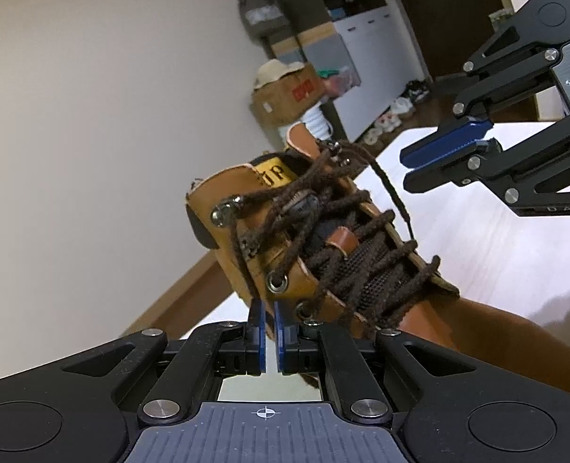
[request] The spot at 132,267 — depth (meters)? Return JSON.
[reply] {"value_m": 1.628}
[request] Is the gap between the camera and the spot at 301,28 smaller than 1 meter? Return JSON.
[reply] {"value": false}
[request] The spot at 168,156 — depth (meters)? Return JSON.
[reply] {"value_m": 1.727}
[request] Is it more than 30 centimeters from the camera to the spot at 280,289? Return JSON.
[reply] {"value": false}
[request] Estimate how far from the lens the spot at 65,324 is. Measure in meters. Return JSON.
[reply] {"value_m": 1.377}
